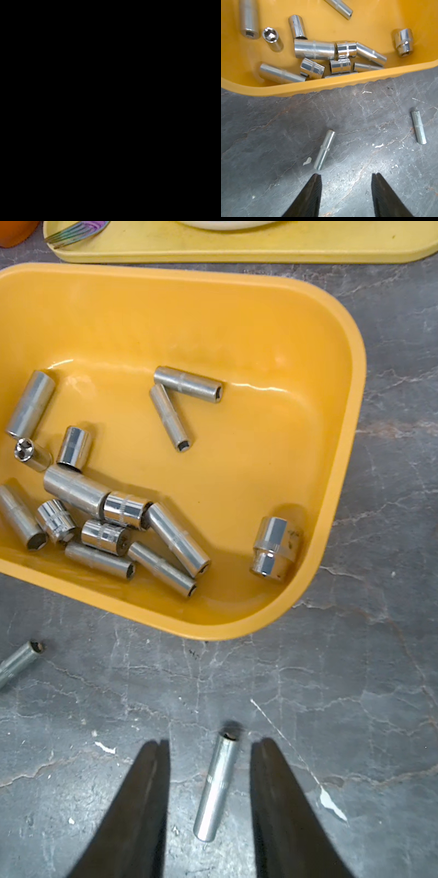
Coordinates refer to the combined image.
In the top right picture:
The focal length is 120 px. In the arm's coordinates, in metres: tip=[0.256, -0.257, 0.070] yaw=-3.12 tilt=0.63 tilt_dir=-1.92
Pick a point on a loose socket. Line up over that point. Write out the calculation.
Loose socket: pixel (324, 149)
Where the gripper would land: (333, 157)
Gap right in the picture ≈ -0.012 m
Gap up in the picture ≈ 0.009 m
Picture right, in the arm's axes = (cos(yaw), sin(yaw)) = (cos(-3.12), sin(-3.12)) = (-1.000, -0.022)
Picture up, in the arm's axes = (-sin(yaw), cos(yaw)) = (0.022, -1.000)
Move = gap right × picture right + gap up × picture up = -0.012 × (-1.000, -0.022) + 0.009 × (0.022, -1.000) = (0.012, -0.009) m
Goal = tip + move = (0.256, -0.257) + (0.012, -0.009) = (0.268, -0.266) m
Distance to move = √(0.012² + (-0.009)²) = 0.015 m
Lined up before moving (within 0.02 m)? 0.015 < 0.02, so yes
